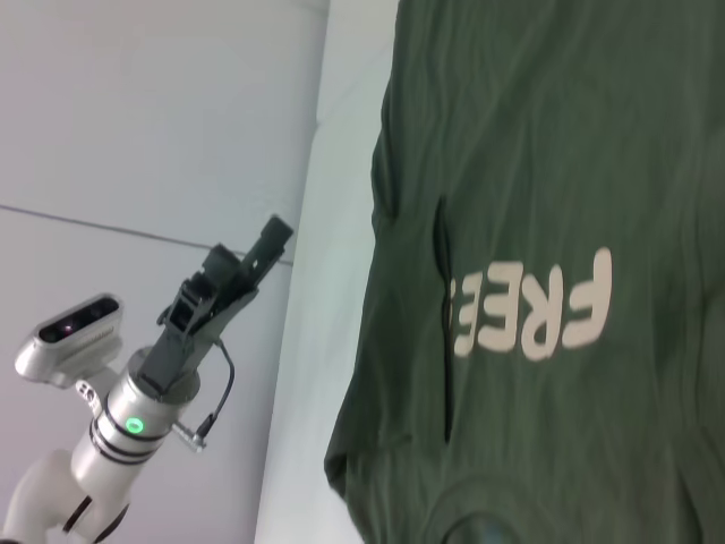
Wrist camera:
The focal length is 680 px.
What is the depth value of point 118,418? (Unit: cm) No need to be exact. Approx. 55 centimeters.
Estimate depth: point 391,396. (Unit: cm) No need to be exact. Approx. 53 centimeters.
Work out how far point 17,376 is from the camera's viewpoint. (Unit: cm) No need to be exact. Approx. 84 centimeters.
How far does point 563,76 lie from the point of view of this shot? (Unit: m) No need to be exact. Approx. 0.39 meters.
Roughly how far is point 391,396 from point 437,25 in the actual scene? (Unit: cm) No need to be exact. Approx. 31 centimeters.
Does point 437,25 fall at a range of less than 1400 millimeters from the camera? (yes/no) Yes.
